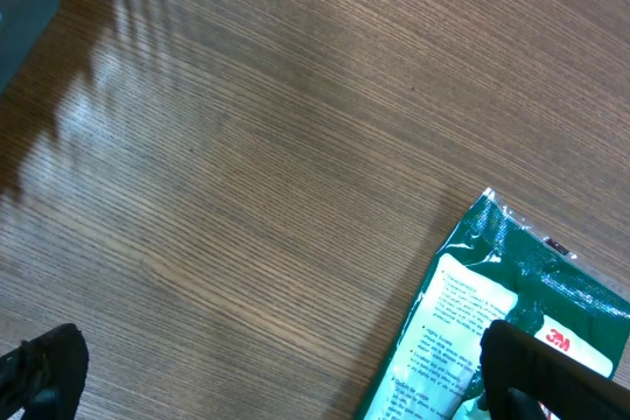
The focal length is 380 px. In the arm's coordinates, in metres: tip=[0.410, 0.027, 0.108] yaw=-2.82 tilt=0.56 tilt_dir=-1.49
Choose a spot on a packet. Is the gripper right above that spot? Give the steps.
Packet: at (505, 274)
Spot straight below the gripper: (251, 288)
Error right in the picture ≈ 0.149 m
Error up in the picture ≈ 0.007 m
Picture right, in the arm's axes = (cos(yaw), sin(yaw)) = (cos(-2.82), sin(-2.82)) = (-0.949, -0.316)
Picture up, in the arm's axes = (-sin(yaw), cos(yaw)) = (0.316, -0.949)
Move = error right · picture right + error up · picture up = 0.149 · (-0.949, -0.316) + 0.007 · (0.316, -0.949) = (-0.139, -0.054) m
New position = tip + move = (0.410, 0.027) + (-0.139, -0.054) = (0.271, -0.027) m
Distance to move = √((-0.139)² + (-0.054)²) = 0.149 m
Lined up (within 0.02 m)? 0.149 ≥ 0.02, so no
